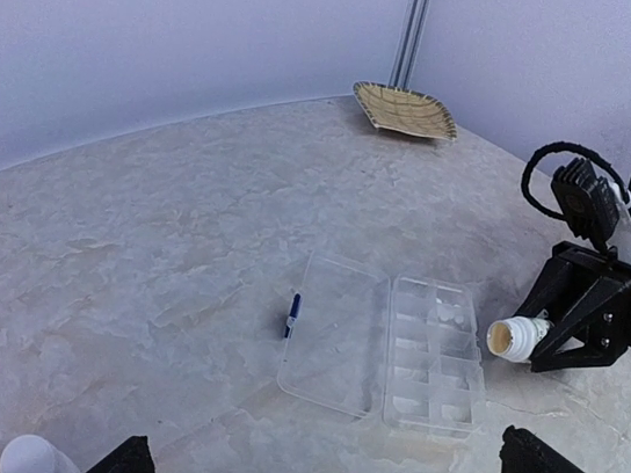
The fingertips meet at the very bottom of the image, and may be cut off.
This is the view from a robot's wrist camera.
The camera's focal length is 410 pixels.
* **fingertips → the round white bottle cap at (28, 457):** 15.4 centimetres.
